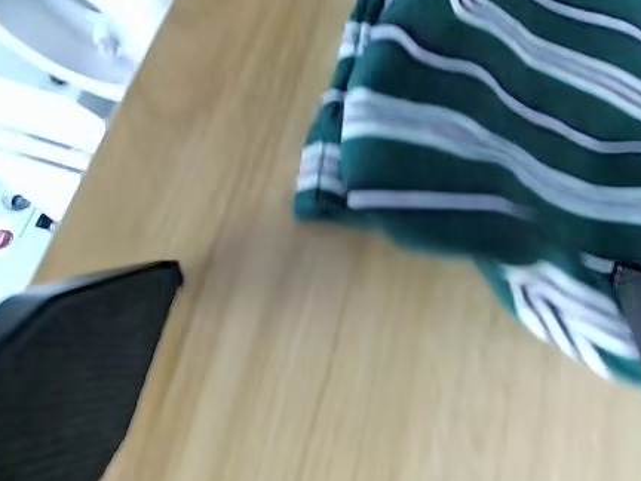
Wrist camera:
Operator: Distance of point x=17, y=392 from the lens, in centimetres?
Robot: 6.1 centimetres
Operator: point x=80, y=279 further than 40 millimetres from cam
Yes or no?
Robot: yes
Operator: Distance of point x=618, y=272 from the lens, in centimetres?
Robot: 9.9 centimetres
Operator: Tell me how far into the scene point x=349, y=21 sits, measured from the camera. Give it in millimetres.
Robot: 117 millimetres
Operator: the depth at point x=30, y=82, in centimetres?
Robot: 18.3 centimetres
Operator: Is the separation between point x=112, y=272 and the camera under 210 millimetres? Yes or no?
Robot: yes
